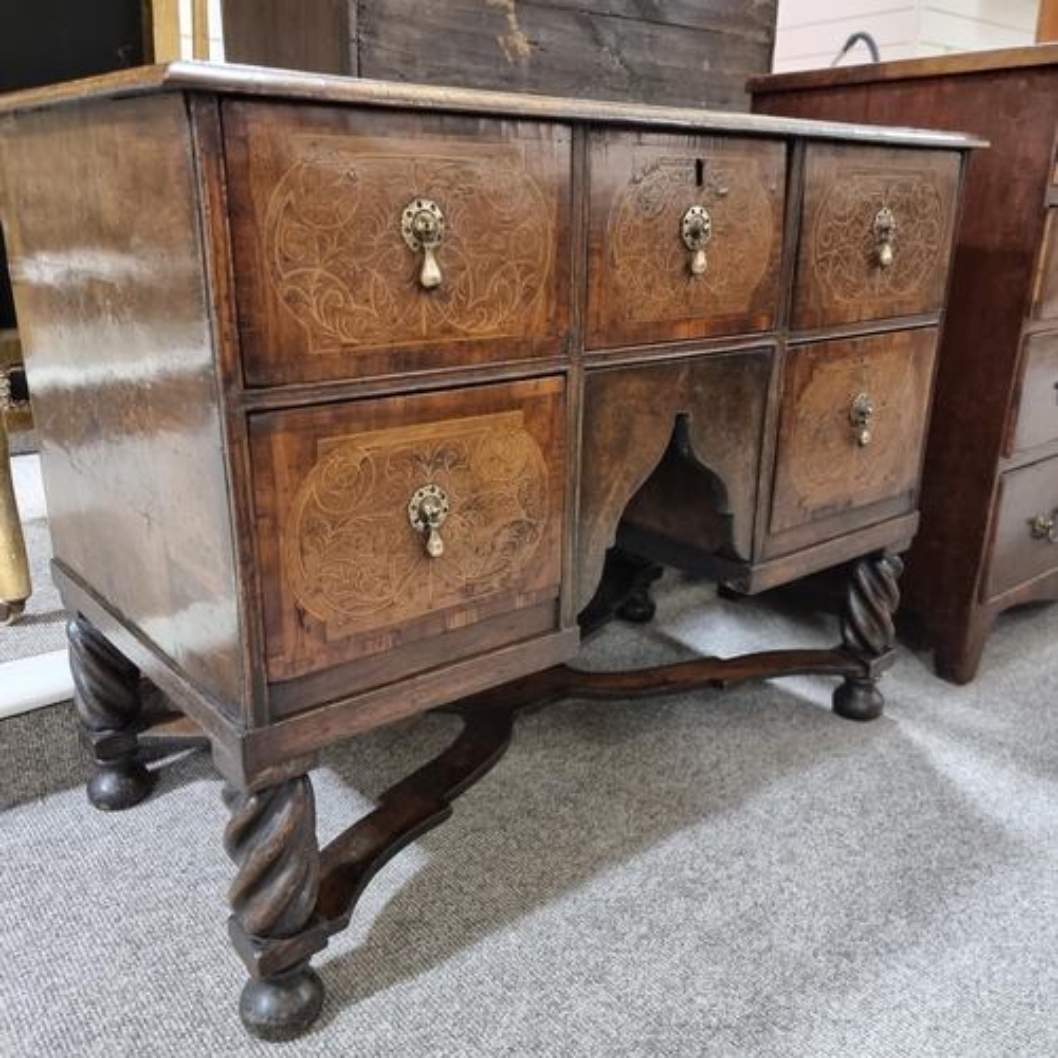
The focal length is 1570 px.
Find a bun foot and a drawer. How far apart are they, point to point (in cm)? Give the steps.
Bun foot: at (282, 1004), depth ≈ 147.6 cm
Drawer: at (377, 229), depth ≈ 131.3 cm
Gap across the image ≈ 70.3 cm
Depth gap = 147.6 - 131.3 = 16.3 cm
Straight-line distance = √(gap across the image² + depth gap²) = √(70.3² + 16.3²) = 72.2 cm
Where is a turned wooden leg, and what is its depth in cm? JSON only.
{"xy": [276, 906], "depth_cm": 144.4}
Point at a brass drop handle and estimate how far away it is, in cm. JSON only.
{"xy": [424, 238], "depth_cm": 133.5}
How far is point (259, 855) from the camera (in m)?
1.435
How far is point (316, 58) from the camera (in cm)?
182.4
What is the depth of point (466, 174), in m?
1.355
